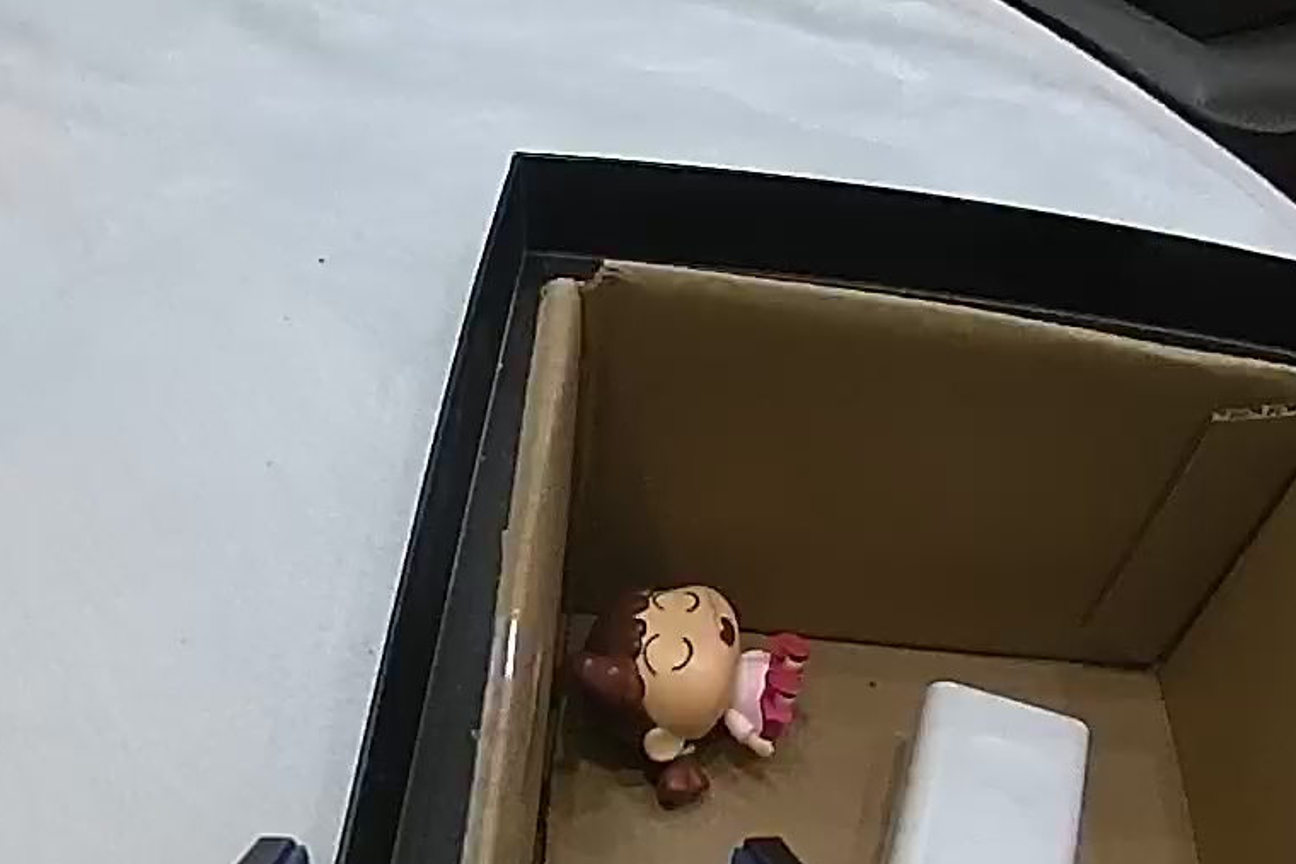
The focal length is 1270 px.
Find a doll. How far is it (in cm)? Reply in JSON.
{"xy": [665, 662], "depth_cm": 22.3}
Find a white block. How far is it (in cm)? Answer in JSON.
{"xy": [996, 769], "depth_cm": 21.7}
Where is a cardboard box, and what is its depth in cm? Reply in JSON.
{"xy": [1138, 539], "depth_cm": 22.1}
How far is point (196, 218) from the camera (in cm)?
36.6
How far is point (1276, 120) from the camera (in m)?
0.48
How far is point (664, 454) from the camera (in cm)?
22.3
